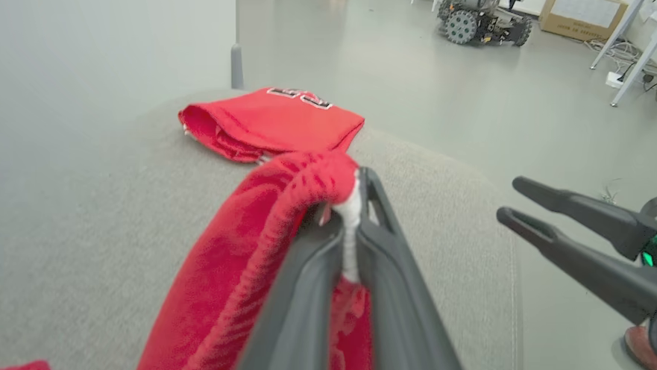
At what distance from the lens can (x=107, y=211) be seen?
335 mm

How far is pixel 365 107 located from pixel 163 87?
0.85m

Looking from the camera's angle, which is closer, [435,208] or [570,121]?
[435,208]

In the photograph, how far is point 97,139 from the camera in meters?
0.43

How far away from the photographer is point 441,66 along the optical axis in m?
2.01

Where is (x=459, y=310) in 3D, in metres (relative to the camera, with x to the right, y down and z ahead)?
(0.114, 0.109, 0.320)

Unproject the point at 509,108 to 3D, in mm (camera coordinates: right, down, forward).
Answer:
(857, -361, 1667)

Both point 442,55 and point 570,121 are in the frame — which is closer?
point 570,121

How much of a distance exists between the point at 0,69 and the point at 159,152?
36.2 centimetres

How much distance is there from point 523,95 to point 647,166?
25.35 inches

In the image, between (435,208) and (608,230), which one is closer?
(608,230)

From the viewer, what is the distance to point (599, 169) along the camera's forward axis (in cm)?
132.9

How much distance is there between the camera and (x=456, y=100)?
5.463ft

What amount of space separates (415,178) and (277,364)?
1.367 ft

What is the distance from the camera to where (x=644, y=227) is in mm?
203

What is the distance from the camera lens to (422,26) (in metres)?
2.58

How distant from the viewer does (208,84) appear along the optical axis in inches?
40.52
